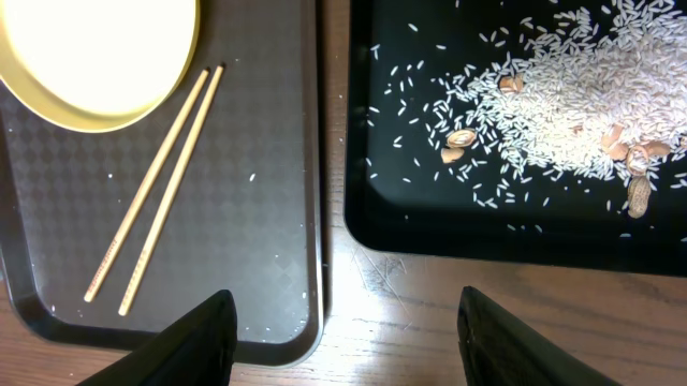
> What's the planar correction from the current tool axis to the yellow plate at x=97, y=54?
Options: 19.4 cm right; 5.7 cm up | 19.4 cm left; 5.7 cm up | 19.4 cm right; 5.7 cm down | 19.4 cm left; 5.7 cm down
19.4 cm left; 5.7 cm up
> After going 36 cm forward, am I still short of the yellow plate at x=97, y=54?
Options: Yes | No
No
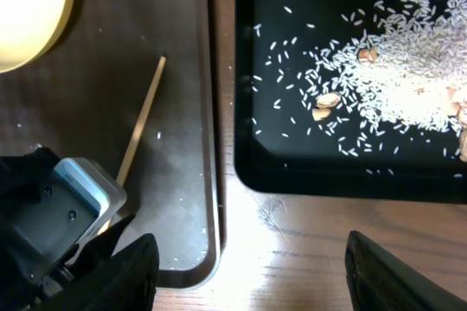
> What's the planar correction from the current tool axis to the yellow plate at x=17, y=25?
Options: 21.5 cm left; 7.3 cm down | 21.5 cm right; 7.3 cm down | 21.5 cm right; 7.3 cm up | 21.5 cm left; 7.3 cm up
21.5 cm left; 7.3 cm up
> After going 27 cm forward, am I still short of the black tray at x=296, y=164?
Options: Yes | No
No
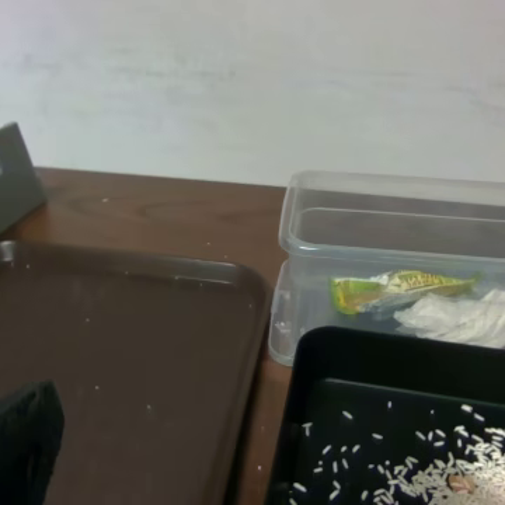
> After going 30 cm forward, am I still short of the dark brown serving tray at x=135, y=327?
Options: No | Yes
No
